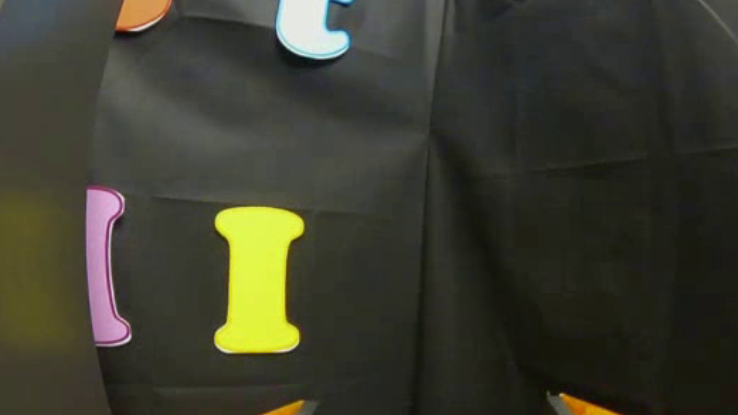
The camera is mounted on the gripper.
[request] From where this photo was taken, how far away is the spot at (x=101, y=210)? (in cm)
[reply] 66.4 cm.
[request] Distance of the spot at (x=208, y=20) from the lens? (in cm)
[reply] 75.6 cm.
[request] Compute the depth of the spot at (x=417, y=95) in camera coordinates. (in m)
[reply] 0.908 m.
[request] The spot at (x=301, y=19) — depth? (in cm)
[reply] 82.0 cm.
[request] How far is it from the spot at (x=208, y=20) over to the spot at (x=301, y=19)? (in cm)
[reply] 18.2 cm.
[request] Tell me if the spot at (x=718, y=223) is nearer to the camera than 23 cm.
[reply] No.
